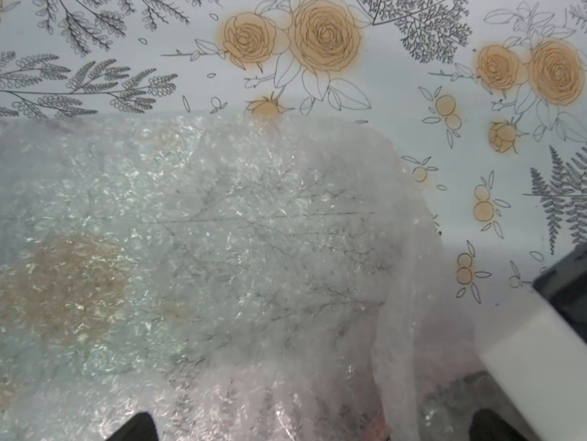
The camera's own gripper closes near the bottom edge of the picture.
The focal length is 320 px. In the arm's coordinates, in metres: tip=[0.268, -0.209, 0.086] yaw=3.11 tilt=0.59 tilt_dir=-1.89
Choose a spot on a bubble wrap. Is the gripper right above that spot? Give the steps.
Bubble wrap: pixel (193, 264)
Where the gripper would land: (283, 363)
Offset right in the picture ≈ -0.044 m
Offset up in the picture ≈ 0.047 m
Picture right, in the arm's axes = (cos(yaw), sin(yaw)) = (cos(3.11), sin(3.11)) = (-1.000, 0.032)
Picture up, in the arm's axes = (-sin(yaw), cos(yaw)) = (-0.032, -1.000)
Move = offset right × picture right + offset up × picture up = -0.044 × (-1.000, 0.032) + 0.047 × (-0.032, -1.000) = (0.042, -0.048) m
Target = tip + move = (0.268, -0.209) + (0.042, -0.048) = (0.310, -0.257) m
Distance to move = √(0.042² + (-0.048)²) = 0.064 m
Lined up (within 0.02 m)? 0.064 ≥ 0.02, so no
